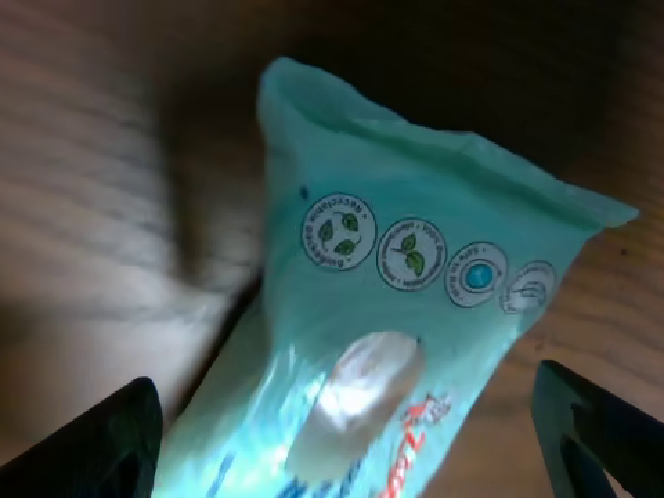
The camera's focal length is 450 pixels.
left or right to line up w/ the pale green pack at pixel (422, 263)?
right

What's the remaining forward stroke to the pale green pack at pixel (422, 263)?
0.4 in

